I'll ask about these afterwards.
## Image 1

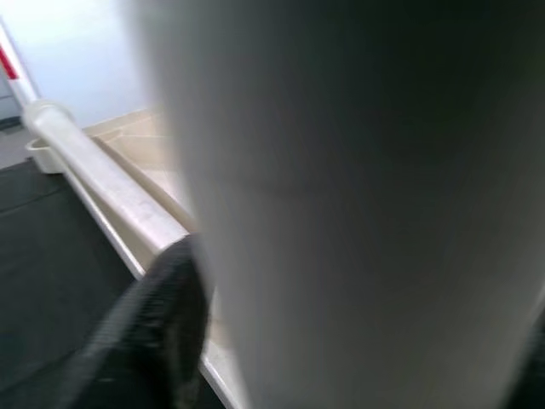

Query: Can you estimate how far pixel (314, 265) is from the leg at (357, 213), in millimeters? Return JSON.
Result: {"value_mm": 14}
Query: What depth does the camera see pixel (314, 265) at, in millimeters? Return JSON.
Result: {"value_mm": 66}
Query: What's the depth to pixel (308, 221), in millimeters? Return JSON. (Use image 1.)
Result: {"value_mm": 63}
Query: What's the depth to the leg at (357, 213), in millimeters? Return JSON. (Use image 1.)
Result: {"value_mm": 59}
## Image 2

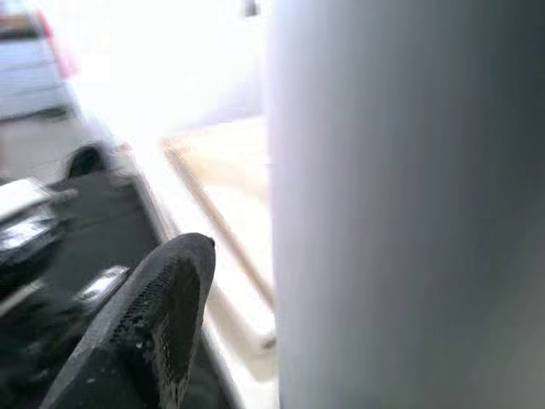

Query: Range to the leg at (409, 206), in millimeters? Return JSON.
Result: {"value_mm": 47}
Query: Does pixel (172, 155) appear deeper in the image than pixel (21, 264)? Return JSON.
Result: {"value": true}
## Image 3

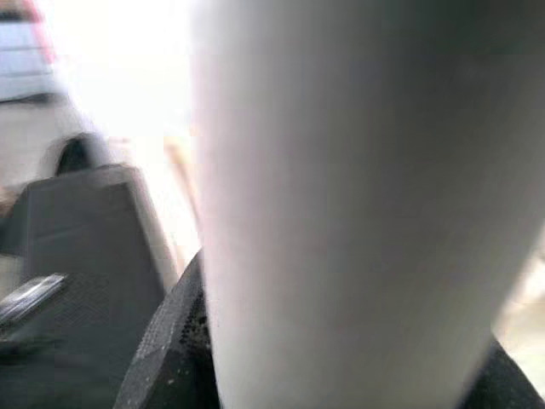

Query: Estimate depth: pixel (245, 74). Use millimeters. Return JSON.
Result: {"value_mm": 44}
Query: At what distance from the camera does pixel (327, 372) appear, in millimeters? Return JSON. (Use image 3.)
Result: {"value_mm": 60}
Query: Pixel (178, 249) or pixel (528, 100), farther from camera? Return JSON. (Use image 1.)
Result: {"value": "pixel (178, 249)"}
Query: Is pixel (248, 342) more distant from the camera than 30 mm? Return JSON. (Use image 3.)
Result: {"value": true}
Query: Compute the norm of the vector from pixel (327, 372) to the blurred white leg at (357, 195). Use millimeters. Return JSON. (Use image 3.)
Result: {"value_mm": 33}
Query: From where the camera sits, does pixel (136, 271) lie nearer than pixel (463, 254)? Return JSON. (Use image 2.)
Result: {"value": false}
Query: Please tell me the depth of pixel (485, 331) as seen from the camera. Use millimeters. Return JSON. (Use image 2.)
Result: {"value_mm": 49}
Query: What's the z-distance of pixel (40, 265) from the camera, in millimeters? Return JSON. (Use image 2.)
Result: {"value_mm": 154}
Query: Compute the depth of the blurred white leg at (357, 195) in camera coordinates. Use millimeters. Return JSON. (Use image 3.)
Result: {"value_mm": 47}
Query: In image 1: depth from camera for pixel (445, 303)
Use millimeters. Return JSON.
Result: {"value_mm": 69}
